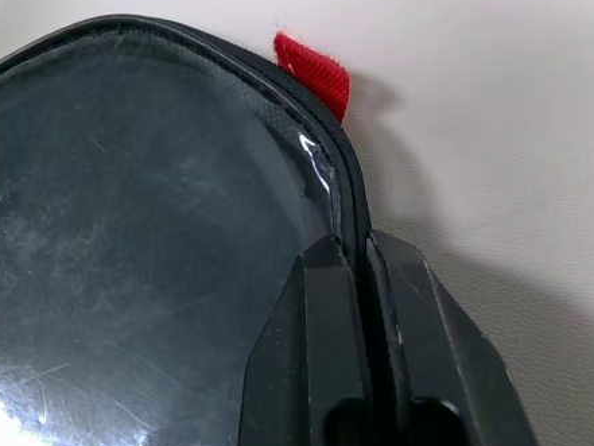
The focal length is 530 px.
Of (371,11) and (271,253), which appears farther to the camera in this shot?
(371,11)

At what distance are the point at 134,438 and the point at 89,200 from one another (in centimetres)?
5.7

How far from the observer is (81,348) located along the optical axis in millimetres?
113

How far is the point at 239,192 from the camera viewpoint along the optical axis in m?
0.113

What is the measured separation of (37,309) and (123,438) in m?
0.040

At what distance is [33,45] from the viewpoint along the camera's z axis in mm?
159

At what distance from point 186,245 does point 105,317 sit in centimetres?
2.3

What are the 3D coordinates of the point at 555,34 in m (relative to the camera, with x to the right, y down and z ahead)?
(0.062, -0.045, 0.125)

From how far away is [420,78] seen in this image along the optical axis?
0.425 feet

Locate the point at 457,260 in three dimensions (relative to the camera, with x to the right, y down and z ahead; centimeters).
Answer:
(3.3, 0.8, 11.0)

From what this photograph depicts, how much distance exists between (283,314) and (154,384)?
0.044 m

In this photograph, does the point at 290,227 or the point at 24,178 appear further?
the point at 24,178

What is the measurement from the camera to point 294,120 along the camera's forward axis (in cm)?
11.1

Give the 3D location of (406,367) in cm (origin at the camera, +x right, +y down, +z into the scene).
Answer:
(1.3, 1.7, 6.4)

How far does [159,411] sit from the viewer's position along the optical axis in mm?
101

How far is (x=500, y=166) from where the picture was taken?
11.6 centimetres

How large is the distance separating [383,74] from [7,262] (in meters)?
0.105

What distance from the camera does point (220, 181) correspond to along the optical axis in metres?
0.116

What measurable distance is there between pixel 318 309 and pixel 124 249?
63 mm

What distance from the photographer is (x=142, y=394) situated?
104mm
